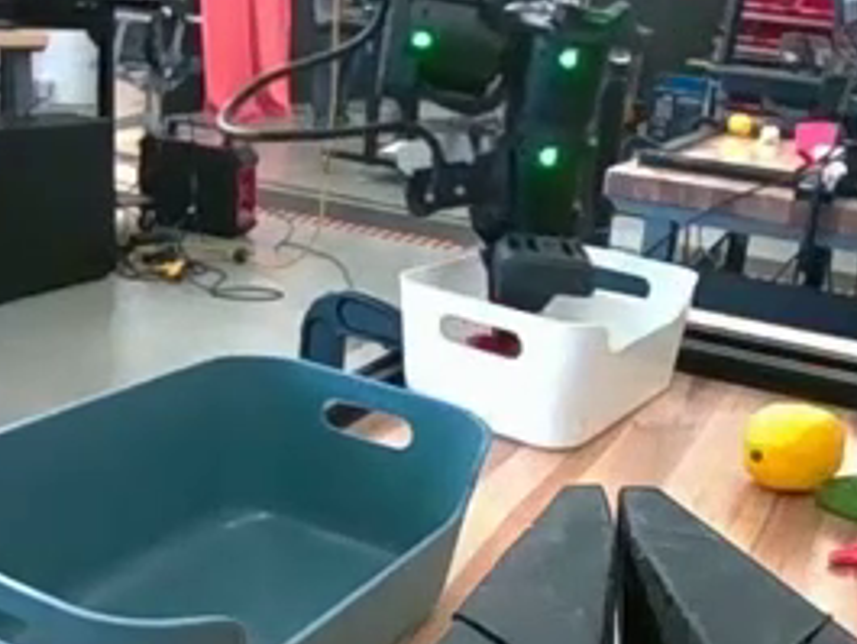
Prompt: In a right-to-left scan of the image, is the yellow lemon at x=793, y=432 met after or before the midpoint?
Response: before

Prompt: With pixel x increasing to the right, is the yellow lemon's x-coordinate minus the image centre's x positive or negative?
Response: positive

